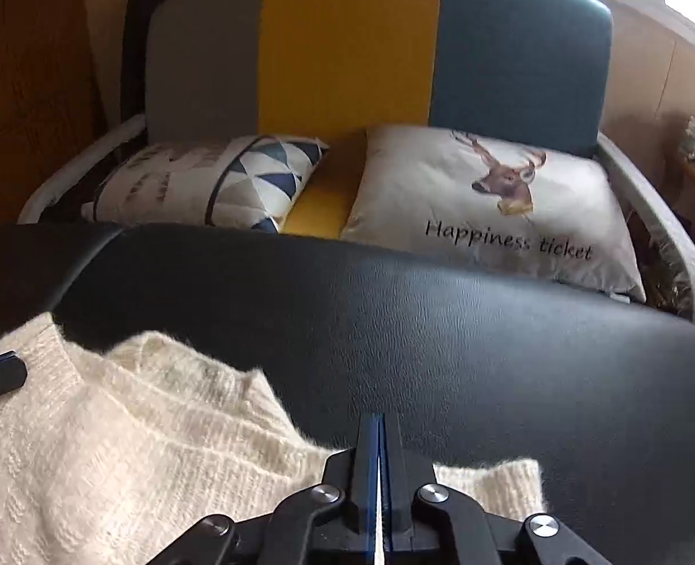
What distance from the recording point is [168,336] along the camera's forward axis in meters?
0.231

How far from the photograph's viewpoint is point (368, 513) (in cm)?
6.7

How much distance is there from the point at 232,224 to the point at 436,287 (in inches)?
15.56

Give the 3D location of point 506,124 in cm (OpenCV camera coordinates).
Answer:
(31.8, -33.8, 63.0)

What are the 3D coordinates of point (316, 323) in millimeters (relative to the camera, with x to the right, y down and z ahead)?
(-21, 28, 236)

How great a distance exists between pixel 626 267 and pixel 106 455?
2.266 ft

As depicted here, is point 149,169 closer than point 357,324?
No

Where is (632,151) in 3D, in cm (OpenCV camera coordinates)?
(83.8, -43.8, 76.2)

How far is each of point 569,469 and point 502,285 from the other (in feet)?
0.493

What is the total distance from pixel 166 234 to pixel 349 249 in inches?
7.36

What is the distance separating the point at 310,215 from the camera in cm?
64.6

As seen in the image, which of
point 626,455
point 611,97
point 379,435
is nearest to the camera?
point 379,435

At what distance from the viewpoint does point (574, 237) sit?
48.2 centimetres

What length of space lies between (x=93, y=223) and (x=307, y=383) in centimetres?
36.9

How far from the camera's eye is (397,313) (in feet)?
0.791

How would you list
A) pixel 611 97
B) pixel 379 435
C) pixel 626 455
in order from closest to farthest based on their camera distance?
1. pixel 379 435
2. pixel 626 455
3. pixel 611 97

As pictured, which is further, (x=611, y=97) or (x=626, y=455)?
(x=611, y=97)

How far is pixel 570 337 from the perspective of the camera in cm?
22.2

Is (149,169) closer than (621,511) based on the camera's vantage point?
No

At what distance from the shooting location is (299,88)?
0.693 m

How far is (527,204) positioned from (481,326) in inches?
14.52

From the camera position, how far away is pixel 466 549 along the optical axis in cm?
4.9

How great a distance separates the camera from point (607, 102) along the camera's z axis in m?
0.715
